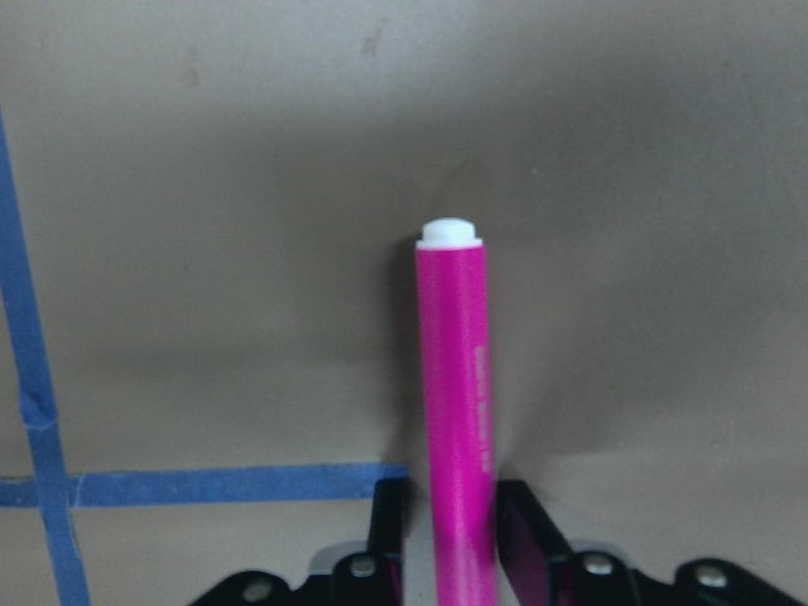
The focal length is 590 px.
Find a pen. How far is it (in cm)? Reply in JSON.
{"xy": [450, 253], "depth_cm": 13.2}
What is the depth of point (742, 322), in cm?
14.1
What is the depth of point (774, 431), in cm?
14.4
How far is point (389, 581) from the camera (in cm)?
10.9
